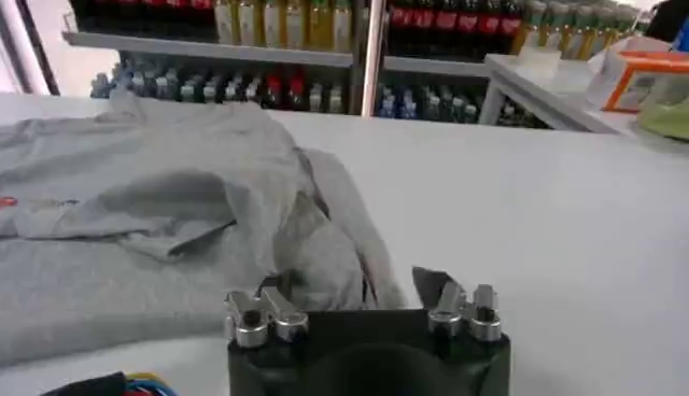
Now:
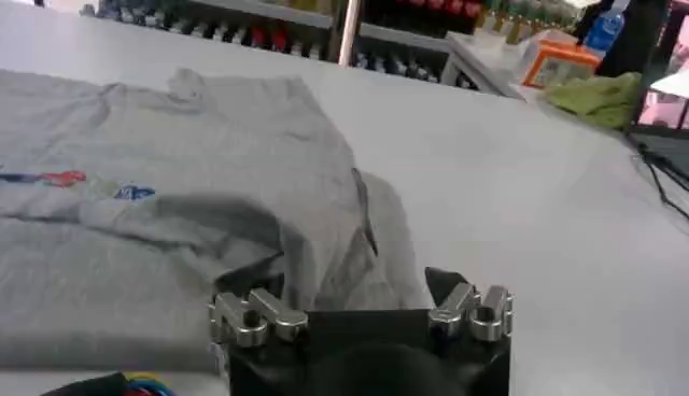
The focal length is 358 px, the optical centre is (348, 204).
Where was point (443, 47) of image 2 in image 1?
[482, 72]
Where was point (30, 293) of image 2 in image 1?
out of view
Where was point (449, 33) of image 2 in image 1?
[488, 56]
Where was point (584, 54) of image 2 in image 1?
[685, 62]
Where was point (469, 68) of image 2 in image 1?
[523, 95]
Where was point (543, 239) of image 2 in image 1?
out of view
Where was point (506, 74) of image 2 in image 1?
[577, 99]
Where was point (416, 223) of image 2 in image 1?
out of view
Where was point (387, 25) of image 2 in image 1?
[413, 55]
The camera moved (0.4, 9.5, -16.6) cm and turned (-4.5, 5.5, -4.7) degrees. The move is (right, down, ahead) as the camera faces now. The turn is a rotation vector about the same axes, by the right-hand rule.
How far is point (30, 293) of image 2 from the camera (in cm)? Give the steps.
Same point in image 1: out of view, so can't triangulate
Depth: about 20.4 cm
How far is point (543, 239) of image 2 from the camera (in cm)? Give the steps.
Same point in image 1: out of view, so can't triangulate
Depth: about 35.4 cm
